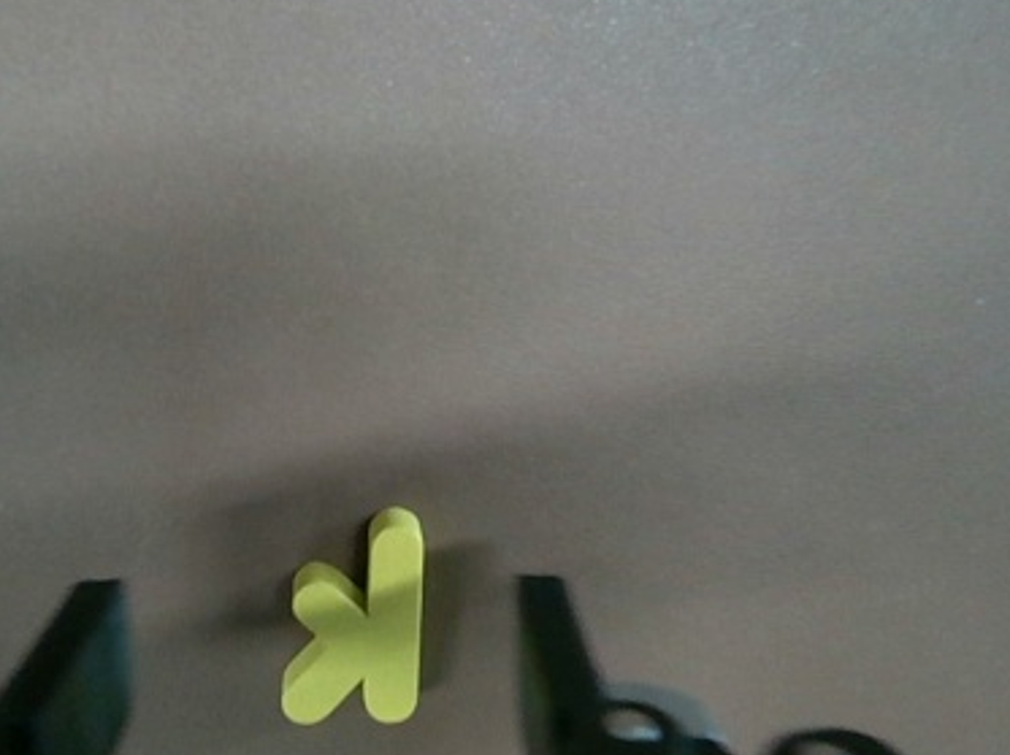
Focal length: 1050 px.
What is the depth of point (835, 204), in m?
0.172
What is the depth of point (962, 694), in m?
0.183
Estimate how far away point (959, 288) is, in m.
0.175
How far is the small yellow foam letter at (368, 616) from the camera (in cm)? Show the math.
True size: about 2.0 cm
Opposite edges: (296, 613), (421, 619)
Size in the image = sqrt((421 - 296)^2 + (619 - 613)^2) = 125 px
Depth = focal length * true size / size in the image = 1050 * 2.0 / 125 = 16.8 cm
